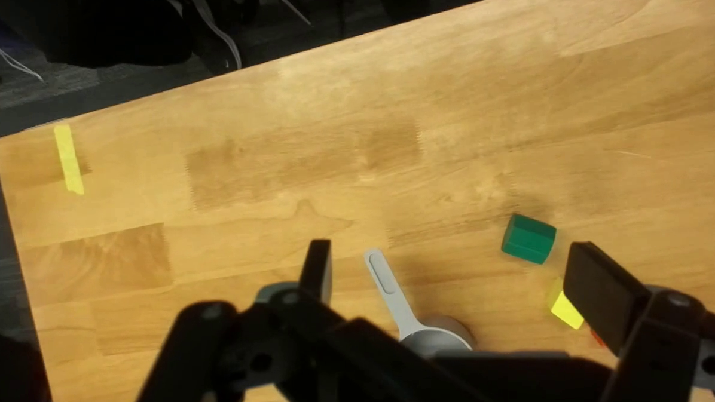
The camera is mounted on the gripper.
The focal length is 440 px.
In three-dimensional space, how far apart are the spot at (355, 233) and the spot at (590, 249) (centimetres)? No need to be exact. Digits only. 33
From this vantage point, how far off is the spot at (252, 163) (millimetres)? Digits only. 491
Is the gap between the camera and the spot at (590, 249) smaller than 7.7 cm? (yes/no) No
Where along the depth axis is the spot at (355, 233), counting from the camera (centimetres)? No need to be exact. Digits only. 47
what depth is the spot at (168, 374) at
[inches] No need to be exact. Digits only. 3
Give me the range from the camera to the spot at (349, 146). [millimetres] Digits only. 462
